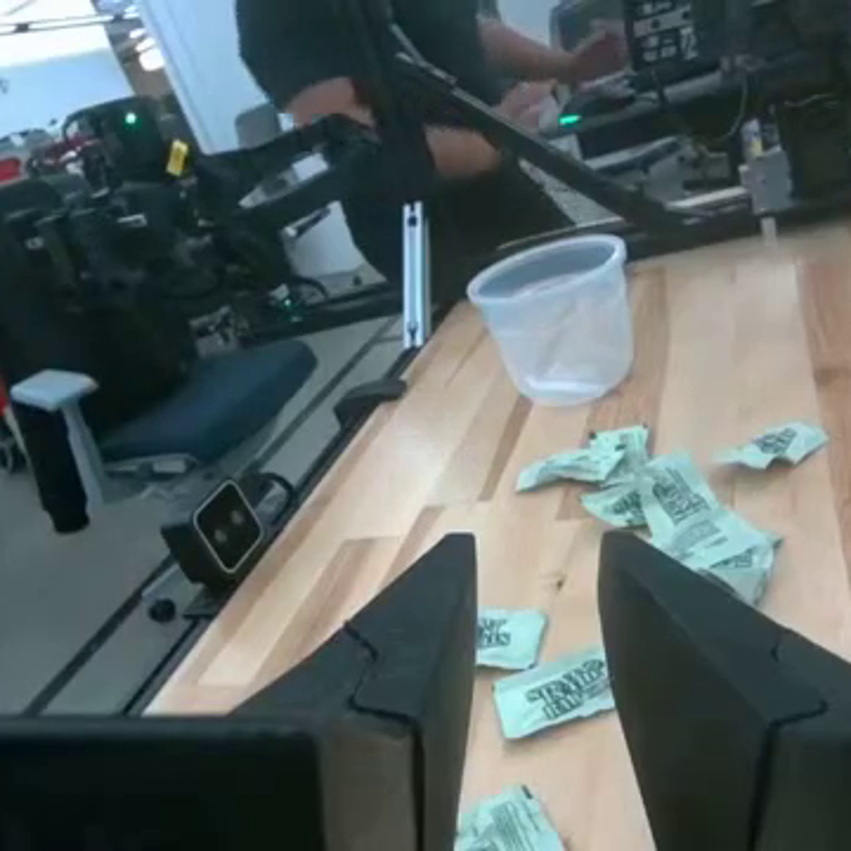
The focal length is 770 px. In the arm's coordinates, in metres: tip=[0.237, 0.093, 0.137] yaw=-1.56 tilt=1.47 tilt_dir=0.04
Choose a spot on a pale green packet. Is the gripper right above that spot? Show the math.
Pale green packet: pixel (549, 696)
Spot straight below the gripper: below the image
Offset right in the image ≈ -0.025 m
Offset up in the image ≈ 0.127 m
Image right, in the arm's axes = (cos(yaw), sin(yaw)) = (cos(-1.56), sin(-1.56)) = (0.011, -1.000)
Image up, in the arm's axes = (-sin(yaw), cos(yaw)) = (1.000, 0.011)
Move = offset right · image right + offset up · image up = -0.025 · (0.011, -1.000) + 0.127 · (1.000, 0.011) = (0.127, 0.026) m
New position = tip + move = (0.237, 0.093) + (0.127, 0.026) = (0.364, 0.119) m
Distance to move = √(0.127² + 0.026²) = 0.130 m
Lined up (within 0.02 m)? 0.130 ≥ 0.02, so no
